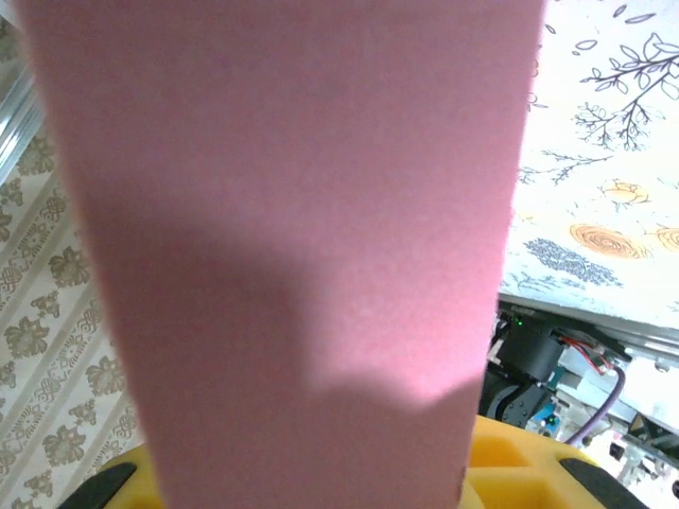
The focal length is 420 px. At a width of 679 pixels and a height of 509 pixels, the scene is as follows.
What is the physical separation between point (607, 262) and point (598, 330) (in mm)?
206

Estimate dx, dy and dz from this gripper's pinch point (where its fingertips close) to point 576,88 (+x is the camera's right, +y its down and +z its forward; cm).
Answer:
(6.7, -8.4, 2.6)

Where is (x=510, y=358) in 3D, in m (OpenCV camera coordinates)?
(0.192, 0.120, 0.470)

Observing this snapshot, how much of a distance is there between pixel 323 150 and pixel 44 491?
92.6cm

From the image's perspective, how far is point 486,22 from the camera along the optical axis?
0.04 metres

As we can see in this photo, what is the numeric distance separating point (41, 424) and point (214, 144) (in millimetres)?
875

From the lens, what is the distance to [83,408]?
704 millimetres

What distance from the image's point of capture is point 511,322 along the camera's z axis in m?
0.50

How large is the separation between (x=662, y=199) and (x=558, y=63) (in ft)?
0.24

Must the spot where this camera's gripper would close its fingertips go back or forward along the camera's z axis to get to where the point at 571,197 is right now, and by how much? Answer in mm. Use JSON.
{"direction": "forward", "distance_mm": 89}

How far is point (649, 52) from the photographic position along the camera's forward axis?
0.10 m

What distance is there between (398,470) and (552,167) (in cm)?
15.2

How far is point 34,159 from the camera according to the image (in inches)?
26.68

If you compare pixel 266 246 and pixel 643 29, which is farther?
pixel 643 29

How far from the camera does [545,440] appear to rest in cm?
6.7

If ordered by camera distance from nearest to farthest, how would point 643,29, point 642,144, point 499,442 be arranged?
1. point 499,442
2. point 643,29
3. point 642,144

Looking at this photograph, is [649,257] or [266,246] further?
[649,257]

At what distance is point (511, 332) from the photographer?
486 millimetres

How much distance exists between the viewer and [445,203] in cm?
4.3

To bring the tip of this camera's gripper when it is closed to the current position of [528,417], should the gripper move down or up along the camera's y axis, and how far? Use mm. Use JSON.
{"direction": "down", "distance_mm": 143}

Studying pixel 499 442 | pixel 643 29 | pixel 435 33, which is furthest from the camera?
pixel 643 29

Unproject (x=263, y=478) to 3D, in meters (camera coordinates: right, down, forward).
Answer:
(-0.010, 0.027, 0.050)

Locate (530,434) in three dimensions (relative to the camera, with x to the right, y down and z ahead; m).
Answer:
(0.032, 0.031, 0.070)

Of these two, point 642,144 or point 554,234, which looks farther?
point 554,234

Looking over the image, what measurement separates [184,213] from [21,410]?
873 millimetres

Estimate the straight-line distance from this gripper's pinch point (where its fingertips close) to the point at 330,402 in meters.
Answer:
0.05

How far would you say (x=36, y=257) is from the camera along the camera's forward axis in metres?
0.68
